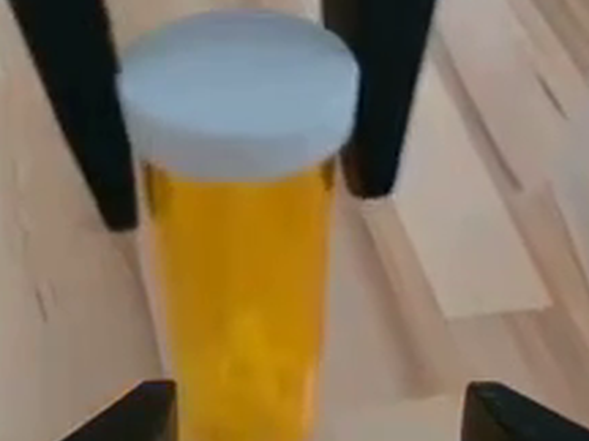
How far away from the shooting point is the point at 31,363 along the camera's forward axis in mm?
239

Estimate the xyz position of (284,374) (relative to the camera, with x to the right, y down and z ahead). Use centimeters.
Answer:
(-0.1, 2.1, 11.7)

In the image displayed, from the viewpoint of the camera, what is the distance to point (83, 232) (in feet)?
0.891

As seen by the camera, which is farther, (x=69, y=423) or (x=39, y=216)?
(x=39, y=216)

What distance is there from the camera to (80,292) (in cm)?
25.7

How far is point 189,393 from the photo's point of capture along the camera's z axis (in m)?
0.124

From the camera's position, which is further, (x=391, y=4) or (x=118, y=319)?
(x=118, y=319)

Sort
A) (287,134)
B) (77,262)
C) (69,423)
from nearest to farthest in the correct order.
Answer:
(287,134)
(69,423)
(77,262)

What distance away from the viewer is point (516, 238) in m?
0.312

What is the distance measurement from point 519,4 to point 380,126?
0.328 metres

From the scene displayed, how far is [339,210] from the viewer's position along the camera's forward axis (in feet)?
1.009

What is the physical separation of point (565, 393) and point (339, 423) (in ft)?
0.249

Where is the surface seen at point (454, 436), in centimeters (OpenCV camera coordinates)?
(4.6, 6.3, 25.4)

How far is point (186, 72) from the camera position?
9.2cm

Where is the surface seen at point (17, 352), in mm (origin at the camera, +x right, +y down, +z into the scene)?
(-77, 37, 240)

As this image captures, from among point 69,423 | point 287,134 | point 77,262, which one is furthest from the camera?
point 77,262

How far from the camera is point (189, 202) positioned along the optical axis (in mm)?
95

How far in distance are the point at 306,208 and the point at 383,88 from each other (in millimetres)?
17

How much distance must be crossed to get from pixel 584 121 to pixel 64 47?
255mm

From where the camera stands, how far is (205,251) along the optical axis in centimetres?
10.1

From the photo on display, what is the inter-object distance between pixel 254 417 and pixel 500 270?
0.194 meters

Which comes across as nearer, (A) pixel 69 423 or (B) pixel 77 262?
(A) pixel 69 423
